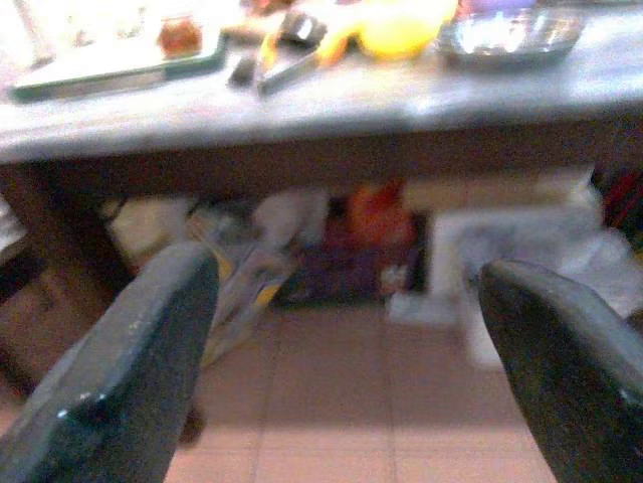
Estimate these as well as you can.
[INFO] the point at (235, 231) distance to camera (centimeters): 95
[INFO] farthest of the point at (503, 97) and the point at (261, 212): point at (261, 212)
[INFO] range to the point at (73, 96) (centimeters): 51
